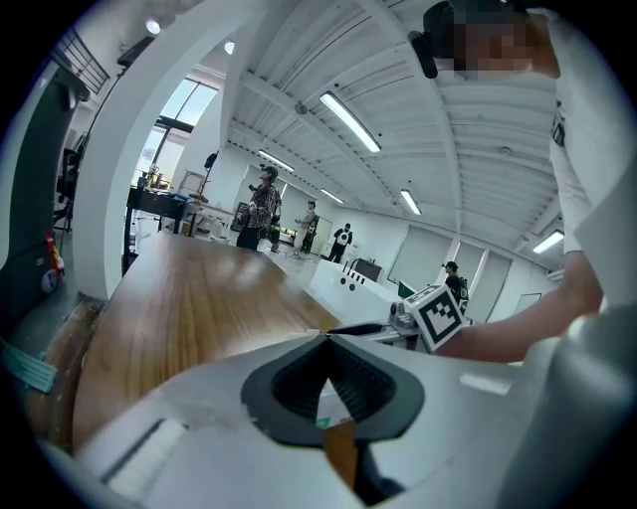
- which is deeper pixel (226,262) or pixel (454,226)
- Pixel (454,226)
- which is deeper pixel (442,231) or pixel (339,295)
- Pixel (442,231)
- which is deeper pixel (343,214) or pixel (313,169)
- Pixel (343,214)
